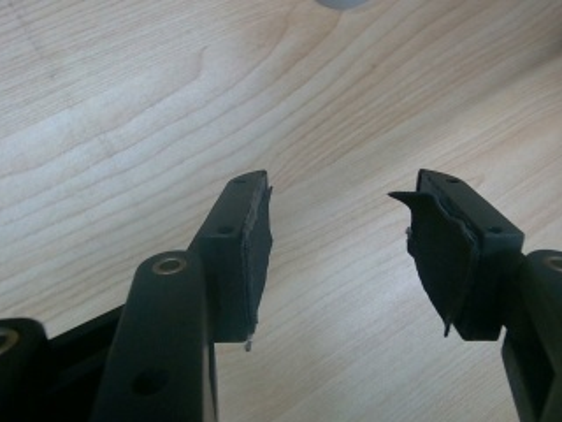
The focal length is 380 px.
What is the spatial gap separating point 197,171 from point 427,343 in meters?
0.145

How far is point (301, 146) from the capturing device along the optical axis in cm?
19.8

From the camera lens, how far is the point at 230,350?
0.182m

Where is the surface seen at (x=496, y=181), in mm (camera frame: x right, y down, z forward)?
(121, -16, 204)

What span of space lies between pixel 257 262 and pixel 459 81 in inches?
7.19

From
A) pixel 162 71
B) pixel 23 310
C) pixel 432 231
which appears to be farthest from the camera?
pixel 162 71

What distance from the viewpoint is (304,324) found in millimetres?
186

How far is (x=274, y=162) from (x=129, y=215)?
0.243 ft

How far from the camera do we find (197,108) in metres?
0.197

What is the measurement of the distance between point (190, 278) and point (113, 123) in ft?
0.478

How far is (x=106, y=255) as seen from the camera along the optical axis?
0.184 meters

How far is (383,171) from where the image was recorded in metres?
0.200

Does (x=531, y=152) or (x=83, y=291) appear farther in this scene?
(x=531, y=152)

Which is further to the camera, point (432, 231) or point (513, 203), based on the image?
point (513, 203)

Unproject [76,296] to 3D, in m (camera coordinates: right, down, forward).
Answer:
(-0.092, 0.039, 0.181)

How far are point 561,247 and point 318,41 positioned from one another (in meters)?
0.179

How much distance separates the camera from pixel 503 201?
203 mm

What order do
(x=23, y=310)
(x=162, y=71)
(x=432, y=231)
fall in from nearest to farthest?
(x=432, y=231)
(x=23, y=310)
(x=162, y=71)

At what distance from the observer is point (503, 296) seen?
7.8cm

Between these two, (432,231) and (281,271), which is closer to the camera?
(432,231)

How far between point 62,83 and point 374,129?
0.158m

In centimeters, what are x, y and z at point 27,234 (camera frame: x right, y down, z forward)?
(-11.4, 1.1, 18.3)

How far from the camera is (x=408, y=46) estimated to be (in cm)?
21.1
